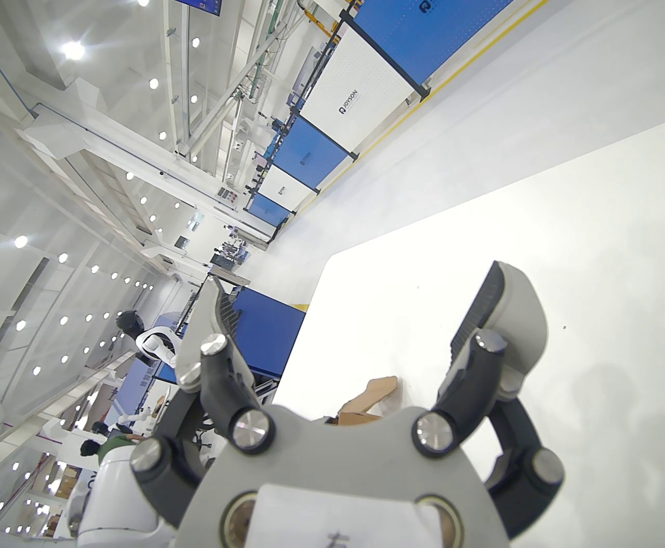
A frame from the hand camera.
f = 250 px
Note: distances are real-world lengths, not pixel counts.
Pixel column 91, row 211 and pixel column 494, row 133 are 236.1 inches apart.
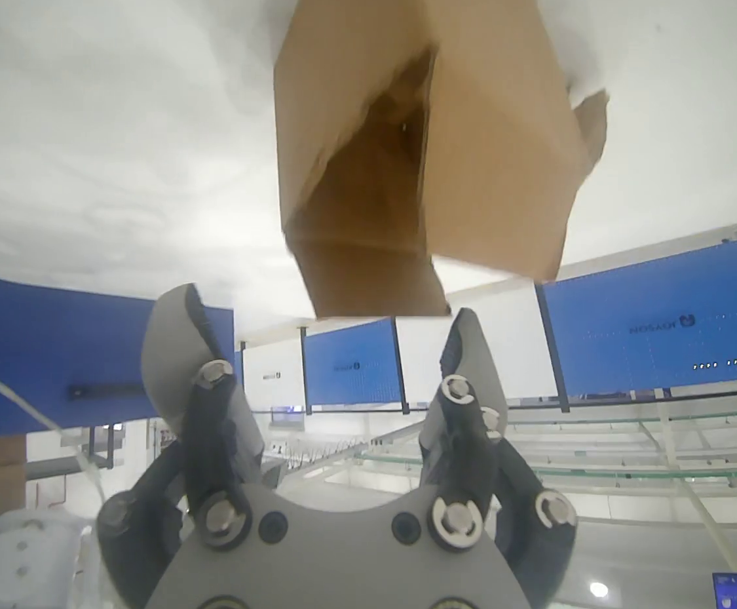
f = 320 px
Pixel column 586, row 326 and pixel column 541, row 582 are 128.3 inches apart.
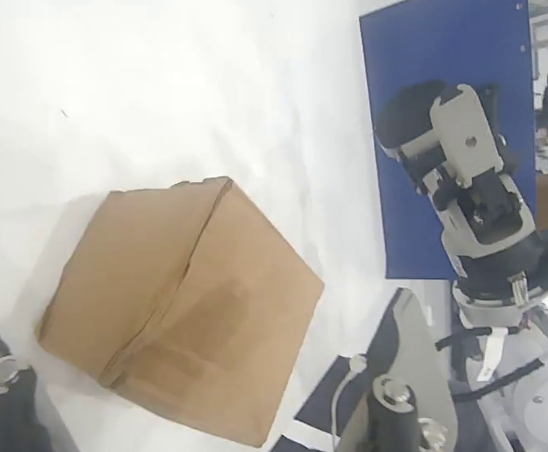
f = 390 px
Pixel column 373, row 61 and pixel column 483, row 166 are 16.5 inches apart.
